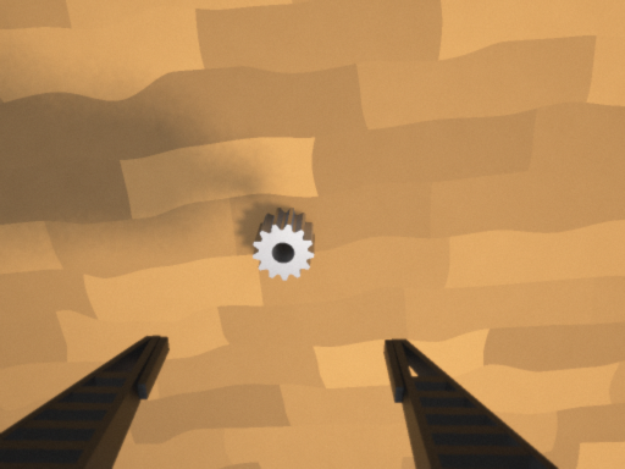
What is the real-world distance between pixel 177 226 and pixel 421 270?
0.358 ft

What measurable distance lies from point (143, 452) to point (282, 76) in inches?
8.25

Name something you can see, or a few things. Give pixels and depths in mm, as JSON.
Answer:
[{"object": "gear", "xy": [283, 253], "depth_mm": 201}]

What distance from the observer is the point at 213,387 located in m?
0.243

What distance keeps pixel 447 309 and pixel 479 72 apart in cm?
10.4

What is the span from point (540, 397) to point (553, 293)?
5.9 cm

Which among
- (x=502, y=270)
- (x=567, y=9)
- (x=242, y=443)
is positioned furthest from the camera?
(x=242, y=443)

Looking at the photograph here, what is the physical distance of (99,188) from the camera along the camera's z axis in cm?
20.4

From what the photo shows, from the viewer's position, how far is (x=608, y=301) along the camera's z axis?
8.62 inches

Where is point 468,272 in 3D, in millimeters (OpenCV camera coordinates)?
(69, 17, 215)

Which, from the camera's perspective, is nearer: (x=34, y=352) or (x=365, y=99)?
(x=365, y=99)

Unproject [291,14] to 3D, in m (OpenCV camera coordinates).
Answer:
(-0.008, -0.080, 0.176)

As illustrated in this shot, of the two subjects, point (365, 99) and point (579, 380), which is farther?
point (579, 380)

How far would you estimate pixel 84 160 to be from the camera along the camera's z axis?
199 mm

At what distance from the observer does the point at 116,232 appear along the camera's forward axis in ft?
0.693

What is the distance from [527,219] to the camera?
0.205m

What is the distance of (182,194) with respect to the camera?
20.4 cm

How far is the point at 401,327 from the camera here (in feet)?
0.745
